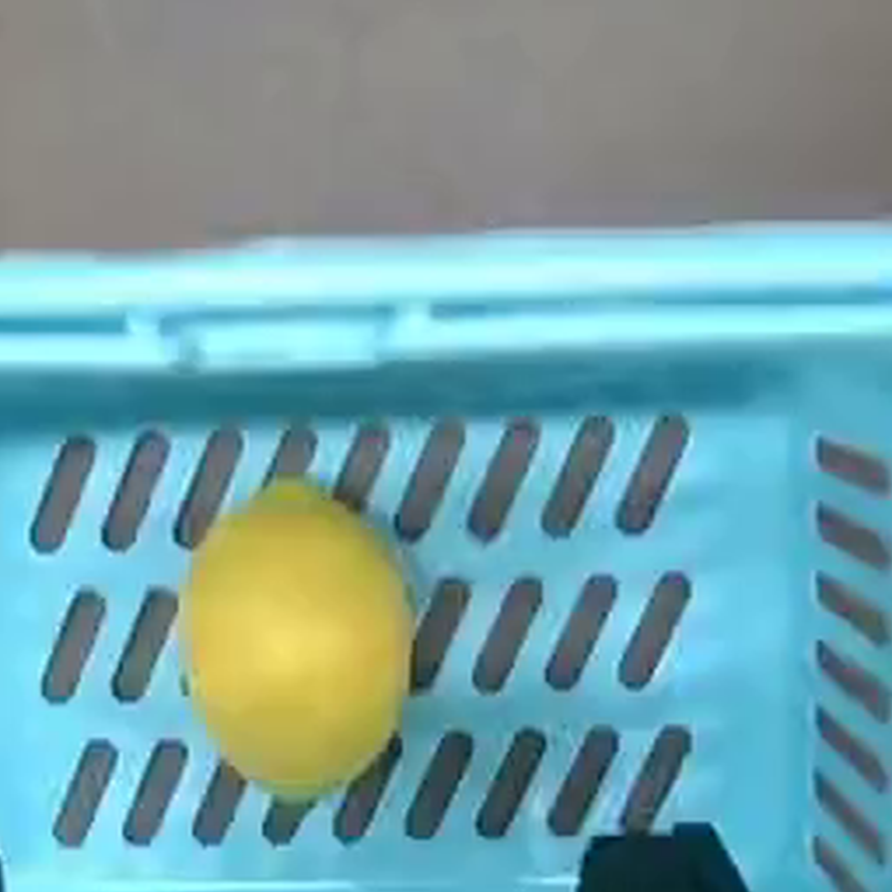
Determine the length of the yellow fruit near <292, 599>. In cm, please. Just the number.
8.4
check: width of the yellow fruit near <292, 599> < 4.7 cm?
no
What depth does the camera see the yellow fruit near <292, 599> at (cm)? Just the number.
35.2
